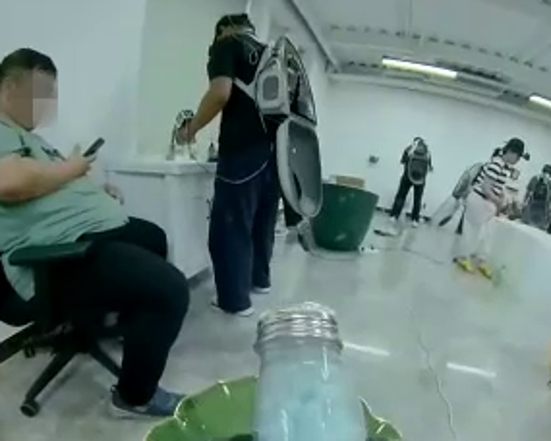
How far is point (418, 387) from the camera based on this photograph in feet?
3.548

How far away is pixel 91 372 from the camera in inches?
41.85

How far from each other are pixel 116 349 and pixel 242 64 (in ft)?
4.638

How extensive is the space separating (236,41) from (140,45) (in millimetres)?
809

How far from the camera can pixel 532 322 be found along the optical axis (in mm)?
1753

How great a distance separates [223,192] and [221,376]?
873 millimetres

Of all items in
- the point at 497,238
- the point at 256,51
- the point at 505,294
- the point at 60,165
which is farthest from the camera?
the point at 497,238

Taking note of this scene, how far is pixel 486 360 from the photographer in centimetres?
127.1

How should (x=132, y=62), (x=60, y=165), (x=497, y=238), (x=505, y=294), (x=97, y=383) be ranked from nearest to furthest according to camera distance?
1. (x=60, y=165)
2. (x=97, y=383)
3. (x=132, y=62)
4. (x=505, y=294)
5. (x=497, y=238)

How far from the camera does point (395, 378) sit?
45.10 inches

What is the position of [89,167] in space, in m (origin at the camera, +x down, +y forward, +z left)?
(-0.208, 0.975, 0.645)

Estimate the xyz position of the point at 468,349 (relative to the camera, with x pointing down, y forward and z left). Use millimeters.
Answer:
(717, 1388, -1148)

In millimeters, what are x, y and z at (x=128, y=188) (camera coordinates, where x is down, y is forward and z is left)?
(-197, 1584, 805)

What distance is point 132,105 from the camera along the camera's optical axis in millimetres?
1769

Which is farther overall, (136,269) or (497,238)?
(497,238)

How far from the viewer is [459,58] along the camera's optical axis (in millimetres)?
3878

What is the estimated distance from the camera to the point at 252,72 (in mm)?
1360

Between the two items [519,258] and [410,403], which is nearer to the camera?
[410,403]

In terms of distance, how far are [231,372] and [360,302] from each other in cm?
109.0

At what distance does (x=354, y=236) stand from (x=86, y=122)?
243.6 centimetres

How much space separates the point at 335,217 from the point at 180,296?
2.192 meters

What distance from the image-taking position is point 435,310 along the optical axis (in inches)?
72.80

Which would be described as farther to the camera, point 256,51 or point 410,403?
point 256,51
